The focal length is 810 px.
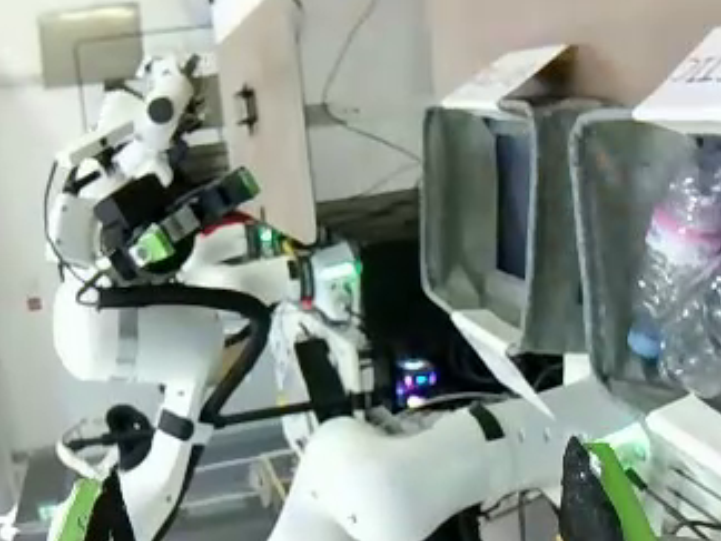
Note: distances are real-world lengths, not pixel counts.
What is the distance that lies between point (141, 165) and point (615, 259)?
424mm

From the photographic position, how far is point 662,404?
0.571 metres

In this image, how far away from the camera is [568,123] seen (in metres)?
0.665

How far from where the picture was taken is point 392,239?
6.719 feet

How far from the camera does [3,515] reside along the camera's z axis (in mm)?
4726

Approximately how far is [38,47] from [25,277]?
156.8 centimetres

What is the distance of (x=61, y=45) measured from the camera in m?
5.029

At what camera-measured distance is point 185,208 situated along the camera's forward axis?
2.306 ft

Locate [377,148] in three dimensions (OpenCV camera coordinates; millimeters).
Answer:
(65, -458, 3027)

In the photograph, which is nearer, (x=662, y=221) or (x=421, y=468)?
(x=662, y=221)

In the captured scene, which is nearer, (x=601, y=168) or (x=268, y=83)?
(x=601, y=168)

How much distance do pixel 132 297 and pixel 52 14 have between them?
4.924 m

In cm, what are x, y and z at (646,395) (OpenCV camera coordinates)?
(21.8, 9.3, 58.9)

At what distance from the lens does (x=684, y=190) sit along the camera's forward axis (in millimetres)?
553

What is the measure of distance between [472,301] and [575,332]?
0.224 m

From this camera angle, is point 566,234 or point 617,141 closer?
point 617,141

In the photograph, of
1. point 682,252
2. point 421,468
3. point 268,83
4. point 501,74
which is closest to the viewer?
point 682,252

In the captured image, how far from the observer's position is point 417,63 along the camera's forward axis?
2.985m

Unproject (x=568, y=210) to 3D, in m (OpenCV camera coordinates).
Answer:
(0.176, -0.051, 0.672)

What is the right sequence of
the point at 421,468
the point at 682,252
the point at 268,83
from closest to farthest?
1. the point at 682,252
2. the point at 421,468
3. the point at 268,83

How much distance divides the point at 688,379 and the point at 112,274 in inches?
19.64

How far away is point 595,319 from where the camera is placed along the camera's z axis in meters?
0.618

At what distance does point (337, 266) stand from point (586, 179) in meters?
1.464
